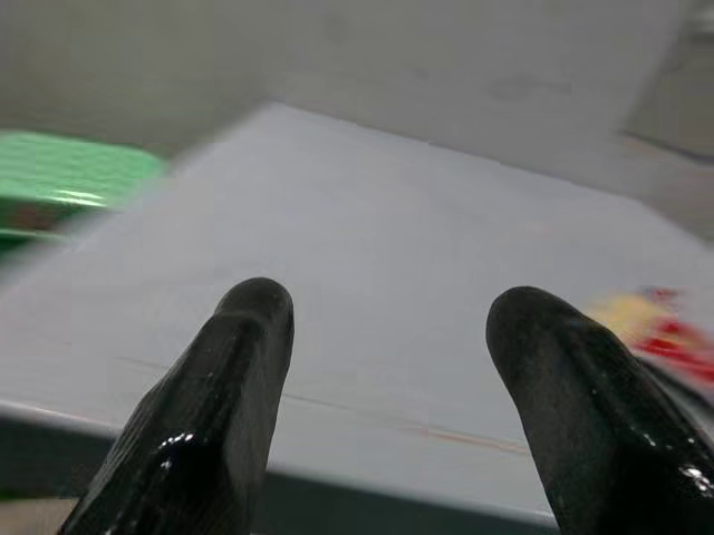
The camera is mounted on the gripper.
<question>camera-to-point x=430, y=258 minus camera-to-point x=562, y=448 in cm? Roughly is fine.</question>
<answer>It's 32 cm farther away.</answer>
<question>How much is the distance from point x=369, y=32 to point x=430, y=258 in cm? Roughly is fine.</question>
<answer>About 62 cm.</answer>
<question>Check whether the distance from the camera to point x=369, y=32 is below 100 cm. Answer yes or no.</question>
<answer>Yes</answer>
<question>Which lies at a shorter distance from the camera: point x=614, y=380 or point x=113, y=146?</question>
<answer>Point x=614, y=380 is in front.</answer>
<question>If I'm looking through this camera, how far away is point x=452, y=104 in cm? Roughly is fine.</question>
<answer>Roughly 89 cm.</answer>
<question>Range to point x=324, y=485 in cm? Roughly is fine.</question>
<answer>It's 18 cm away.</answer>
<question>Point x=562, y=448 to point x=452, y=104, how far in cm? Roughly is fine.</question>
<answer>Estimated: 90 cm.</answer>
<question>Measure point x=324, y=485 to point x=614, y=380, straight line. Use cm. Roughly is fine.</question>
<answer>I'd say 14 cm.</answer>
